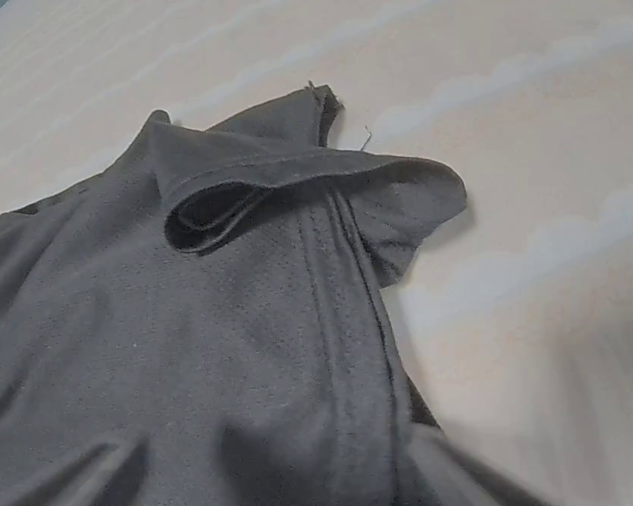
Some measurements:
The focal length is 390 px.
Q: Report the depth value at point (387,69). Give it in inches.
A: 6.8 in
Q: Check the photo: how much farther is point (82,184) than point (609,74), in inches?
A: 2.4 in
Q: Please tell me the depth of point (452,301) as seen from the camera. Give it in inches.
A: 4.7 in
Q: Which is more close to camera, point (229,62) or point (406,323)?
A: point (406,323)
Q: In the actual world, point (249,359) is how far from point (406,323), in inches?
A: 2.3 in
